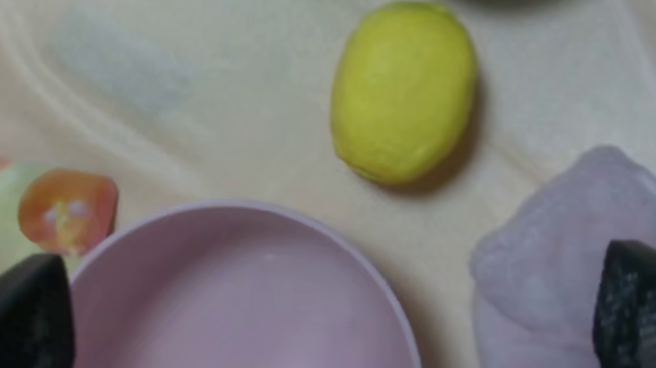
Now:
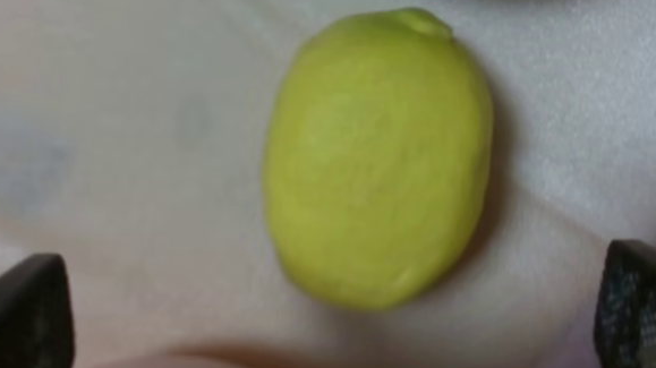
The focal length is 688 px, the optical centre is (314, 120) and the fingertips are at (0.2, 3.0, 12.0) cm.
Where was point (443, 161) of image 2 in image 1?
[449, 80]
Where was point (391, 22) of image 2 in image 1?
[423, 5]
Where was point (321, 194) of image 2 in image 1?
[376, 93]
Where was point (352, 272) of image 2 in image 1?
[389, 144]
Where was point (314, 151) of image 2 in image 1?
[374, 68]
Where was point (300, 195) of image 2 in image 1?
[363, 93]
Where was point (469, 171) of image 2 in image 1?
[463, 88]
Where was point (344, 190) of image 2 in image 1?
[390, 91]
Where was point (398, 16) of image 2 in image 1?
[426, 3]
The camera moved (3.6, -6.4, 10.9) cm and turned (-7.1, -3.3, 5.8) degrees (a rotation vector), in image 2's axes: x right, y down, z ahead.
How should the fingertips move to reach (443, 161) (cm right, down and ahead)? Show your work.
Same point in image 1: (449, 80)
Lens distortion: small
With the camera's turn undone = (449, 80) rotated by (7.1, 3.3, -5.8) degrees = (484, -24)
Disparity in y = -24 − 161 = -185 px
Pixels from centre = -24 − 120 = -144 px
Depth = (focal length × move down − pixels from centre × move ahead) ÷ disparity = (688 × (-6.4) − (-144) × 10.9) ÷ (-185) = (-4403.2 − (-1569.6)) ÷ (-185) = -2833.6 ÷ (-185) = 15.3 cm
Right of the camera = (x − centre x) × depth ÷ focal length = (443 − 314) × 15.3 ÷ 688 = 2.9 cm
Down from the camera = (y − centre y) × depth ÷ focal length = (161 − 120) × 15.3 ÷ 688 = 0.9 cm
Offset = (right, down, depth) − fingertips = (2.9, 0.9, 15.3) − (0.2, 3.0, 12.0) = (2.7, -2.1, 3.3) cm
Would closing now pinch that exact spot? no
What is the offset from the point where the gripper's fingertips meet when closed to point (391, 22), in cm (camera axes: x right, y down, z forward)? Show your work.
Same point in image 1: (423, 5)
Lens distortion: small
With the camera's turn undone = (423, 5) rotated by (7.1, 3.3, -5.8) degrees = (451, -100)
Disparity in y = -100 − 22 = -122 px
Pixels from centre = -100 − 120 = -220 px
Depth = (focal length × move down − pixels from centre × move ahead) ÷ disparity = (688 × (-6.4) − (-220) × 10.9) ÷ (-122) = (-4403.2 − (-2398)) ÷ (-122) = -2005.2 ÷ (-122) = 16.4 cm
Right of the camera = (x − centre x) × depth ÷ focal length = (391 − 314) × 16.4 ÷ 688 = 1.8 cm
Down from the camera = (y − centre y) × depth ÷ focal length = (22 − 120) × 16.4 ÷ 688 = -2.3 cm
Offset = (right, down, depth) − fingertips = (1.8, -2.3, 16.4) − (0.2, 3.0, 12.0) = (1.6, -5.3, 4.4) cm
Would closing now pinch that exact spot? no
